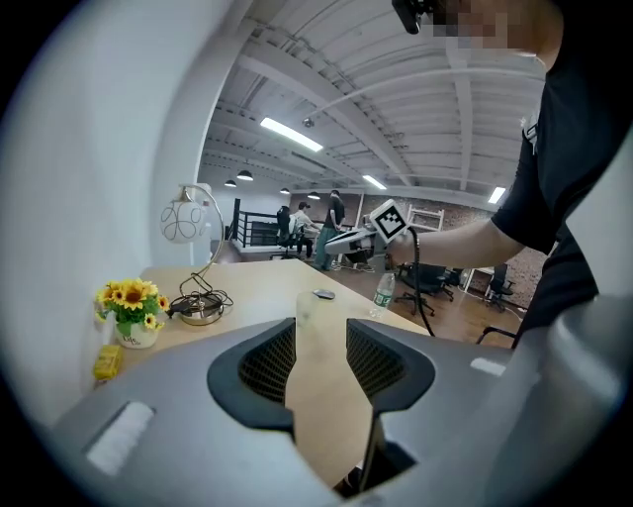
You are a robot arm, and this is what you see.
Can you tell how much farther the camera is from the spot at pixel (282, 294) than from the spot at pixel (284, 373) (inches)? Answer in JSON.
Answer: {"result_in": 22.6}
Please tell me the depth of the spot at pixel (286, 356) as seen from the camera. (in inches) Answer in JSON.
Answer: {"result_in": 3.3}
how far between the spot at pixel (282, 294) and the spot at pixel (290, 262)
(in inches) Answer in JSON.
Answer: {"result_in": 17.5}
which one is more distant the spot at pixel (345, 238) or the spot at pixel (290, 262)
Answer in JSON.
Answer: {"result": "spot at pixel (290, 262)"}
